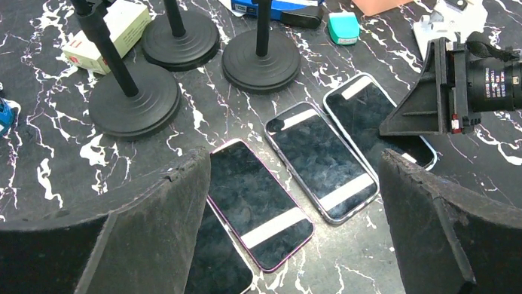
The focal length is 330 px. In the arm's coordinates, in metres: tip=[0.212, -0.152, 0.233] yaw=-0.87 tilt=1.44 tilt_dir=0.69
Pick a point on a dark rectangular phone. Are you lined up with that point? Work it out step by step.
Dark rectangular phone: at (358, 103)
Going straight down, the gripper lands at: (278, 247)
Error right in the picture: about 0.100 m
Error up in the picture: about 0.182 m
Picture right, in the arm's axes = (cos(yaw), sin(yaw)) = (cos(-0.87), sin(-0.87)) = (0.645, -0.764)
Picture up, in the arm's axes = (-sin(yaw), cos(yaw)) = (0.764, 0.645)
Move = error right * picture right + error up * picture up = 0.100 * (0.645, -0.764) + 0.182 * (0.764, 0.645) = (0.204, 0.041) m
New position = tip + move = (0.212, -0.152) + (0.204, 0.041) = (0.416, -0.111) m
Length of the move = sqrt(0.204^2 + 0.041^2) = 0.208 m
Lined up (within 0.02 m)? 0.208 >= 0.02, so no
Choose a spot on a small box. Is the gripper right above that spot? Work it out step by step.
Small box: at (127, 18)
Going straight down, the gripper lands at: (278, 247)
Error right in the picture: about -0.223 m
Error up in the picture: about 0.291 m
Picture right, in the arm's axes = (cos(yaw), sin(yaw)) = (cos(-0.87), sin(-0.87)) = (0.645, -0.764)
Picture up, in the arm's axes = (-sin(yaw), cos(yaw)) = (0.764, 0.645)
Move = error right * picture right + error up * picture up = -0.223 * (0.645, -0.764) + 0.291 * (0.764, 0.645) = (0.078, 0.358) m
New position = tip + move = (0.212, -0.152) + (0.078, 0.358) = (0.290, 0.206) m
Length of the move = sqrt(0.078^2 + 0.358^2) = 0.366 m
Lined up (within 0.02 m)? 0.366 >= 0.02, so no
